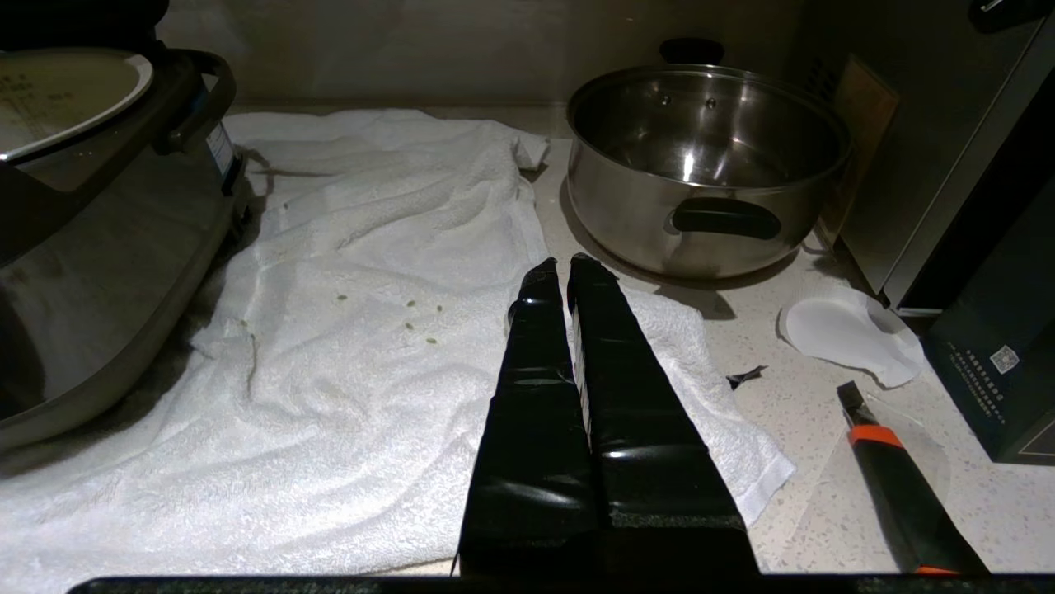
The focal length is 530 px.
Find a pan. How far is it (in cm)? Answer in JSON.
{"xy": [708, 164], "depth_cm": 58.3}
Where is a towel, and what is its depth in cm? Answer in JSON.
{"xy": [372, 330], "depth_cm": 43.3}
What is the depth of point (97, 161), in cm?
32.9
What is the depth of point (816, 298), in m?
0.477
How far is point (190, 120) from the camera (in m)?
0.403
